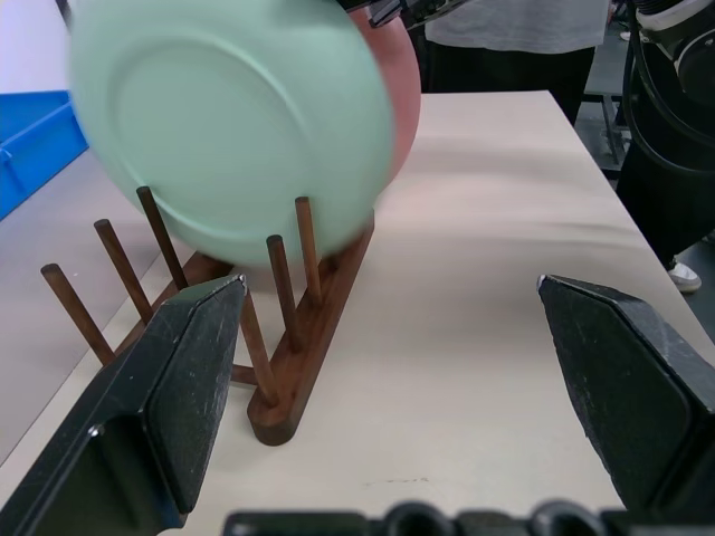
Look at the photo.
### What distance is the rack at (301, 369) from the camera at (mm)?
247 millimeters

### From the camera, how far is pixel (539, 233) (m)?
0.36 meters

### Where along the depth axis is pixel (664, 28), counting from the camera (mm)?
268 millimeters

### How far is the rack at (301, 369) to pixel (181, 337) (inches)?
7 inches

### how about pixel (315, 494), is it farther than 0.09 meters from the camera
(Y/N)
Y

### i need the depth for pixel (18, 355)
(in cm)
29 centimeters

